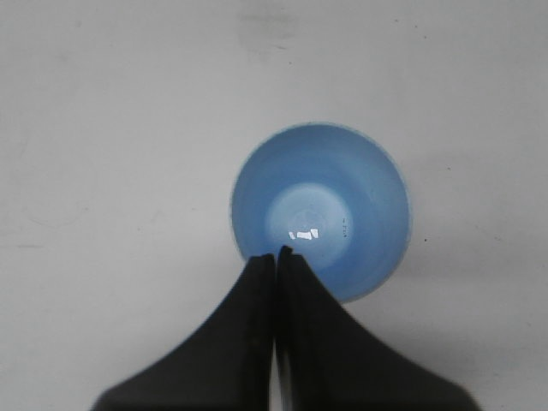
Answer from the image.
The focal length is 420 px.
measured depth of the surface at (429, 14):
28 cm
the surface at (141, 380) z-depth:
6 cm
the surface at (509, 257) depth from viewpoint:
25 cm
